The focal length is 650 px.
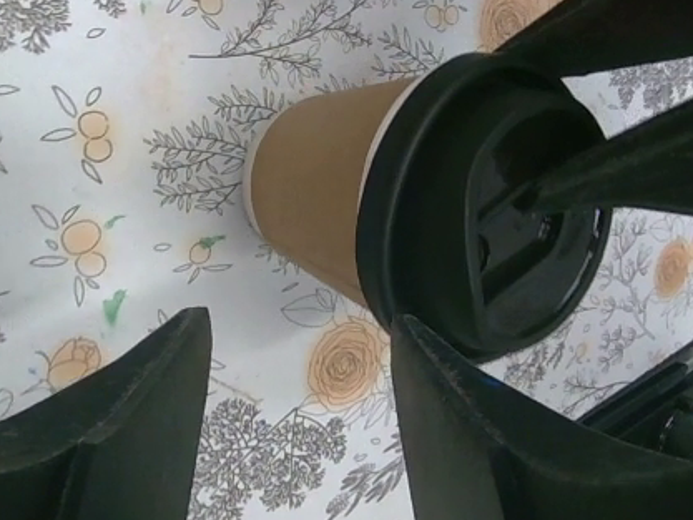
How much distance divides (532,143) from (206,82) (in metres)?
0.115

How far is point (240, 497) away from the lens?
270 millimetres

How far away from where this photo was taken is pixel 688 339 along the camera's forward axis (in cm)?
46.9

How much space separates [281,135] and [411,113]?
74 millimetres

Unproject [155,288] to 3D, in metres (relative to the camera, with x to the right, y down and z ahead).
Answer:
(-0.068, 0.010, 0.228)

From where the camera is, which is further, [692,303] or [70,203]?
[692,303]

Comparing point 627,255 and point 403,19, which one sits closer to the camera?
point 403,19

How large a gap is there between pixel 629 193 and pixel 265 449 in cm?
17.5

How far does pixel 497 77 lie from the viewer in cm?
16.8

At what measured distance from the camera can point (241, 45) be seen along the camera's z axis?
0.748 feet

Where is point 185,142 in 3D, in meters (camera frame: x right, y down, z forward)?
(-0.056, -0.041, 0.223)

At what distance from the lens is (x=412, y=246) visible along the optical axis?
0.156 meters

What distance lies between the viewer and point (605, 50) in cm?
18.6

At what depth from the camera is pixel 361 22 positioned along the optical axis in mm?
255

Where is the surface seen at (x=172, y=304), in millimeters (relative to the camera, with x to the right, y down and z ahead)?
(-63, 16, 233)

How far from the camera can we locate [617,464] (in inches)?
2.62

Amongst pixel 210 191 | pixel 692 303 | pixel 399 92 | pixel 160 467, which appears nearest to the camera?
pixel 160 467

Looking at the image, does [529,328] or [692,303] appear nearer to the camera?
[529,328]

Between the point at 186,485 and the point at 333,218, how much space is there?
0.078 metres

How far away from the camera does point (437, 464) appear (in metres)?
0.096

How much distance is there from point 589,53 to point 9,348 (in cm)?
19.7

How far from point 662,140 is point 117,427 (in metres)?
0.134

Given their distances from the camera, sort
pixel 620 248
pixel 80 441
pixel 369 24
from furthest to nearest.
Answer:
pixel 620 248 > pixel 369 24 > pixel 80 441
